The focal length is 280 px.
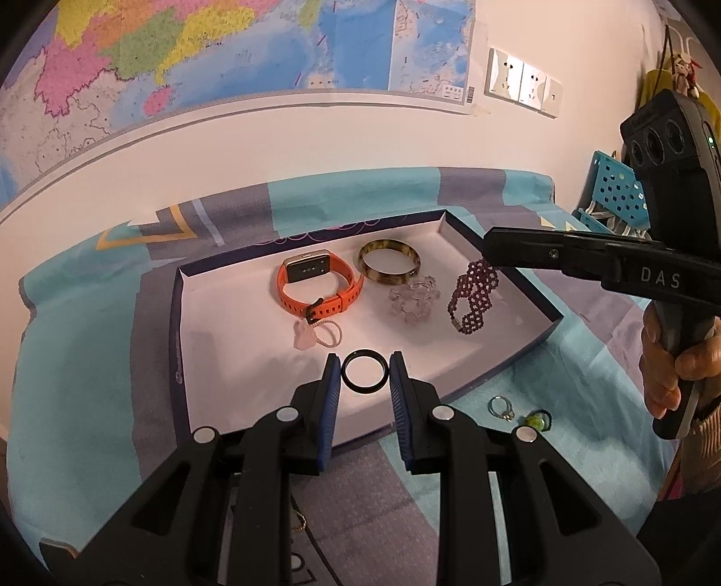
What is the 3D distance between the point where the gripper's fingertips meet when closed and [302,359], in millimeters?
75

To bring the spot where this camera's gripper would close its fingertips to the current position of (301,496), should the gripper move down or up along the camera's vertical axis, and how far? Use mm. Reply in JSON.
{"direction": "down", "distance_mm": 83}

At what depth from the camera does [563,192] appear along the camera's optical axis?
0.601 m

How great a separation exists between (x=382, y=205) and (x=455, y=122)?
0.597 feet

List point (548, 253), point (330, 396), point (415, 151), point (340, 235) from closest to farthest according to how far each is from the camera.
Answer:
1. point (330, 396)
2. point (548, 253)
3. point (340, 235)
4. point (415, 151)

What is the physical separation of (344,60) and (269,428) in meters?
0.350

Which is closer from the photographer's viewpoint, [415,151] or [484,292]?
[484,292]

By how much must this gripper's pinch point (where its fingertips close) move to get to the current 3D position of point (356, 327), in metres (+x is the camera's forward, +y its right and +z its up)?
(0.085, -0.005, 0.006)

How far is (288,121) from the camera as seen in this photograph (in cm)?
26.8

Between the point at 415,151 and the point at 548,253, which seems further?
the point at 415,151

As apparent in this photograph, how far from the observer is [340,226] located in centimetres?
26.4

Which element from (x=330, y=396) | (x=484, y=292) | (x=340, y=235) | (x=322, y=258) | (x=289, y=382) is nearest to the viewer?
(x=330, y=396)

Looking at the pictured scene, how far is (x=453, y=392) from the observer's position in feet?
0.487

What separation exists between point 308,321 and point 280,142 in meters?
0.218

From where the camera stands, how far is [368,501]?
0.411 feet

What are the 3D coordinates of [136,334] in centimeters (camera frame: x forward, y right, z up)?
(18.4, -20.2, -3.9)

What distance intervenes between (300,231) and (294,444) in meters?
0.284

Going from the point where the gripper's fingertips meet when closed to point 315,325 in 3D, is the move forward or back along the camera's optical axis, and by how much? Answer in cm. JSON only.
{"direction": "forward", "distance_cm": 7.9}

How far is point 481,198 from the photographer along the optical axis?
1.468 ft

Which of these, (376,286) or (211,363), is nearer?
(211,363)

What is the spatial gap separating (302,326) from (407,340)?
81mm

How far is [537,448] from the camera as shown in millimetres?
56

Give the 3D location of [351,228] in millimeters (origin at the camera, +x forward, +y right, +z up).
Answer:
(271, -12, 62)

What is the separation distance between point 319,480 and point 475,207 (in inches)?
15.59

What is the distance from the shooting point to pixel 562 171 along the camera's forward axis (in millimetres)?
539

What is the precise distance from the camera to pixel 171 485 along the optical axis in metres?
0.043

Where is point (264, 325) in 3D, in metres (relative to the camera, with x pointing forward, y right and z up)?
(0.208, -0.078, -0.027)
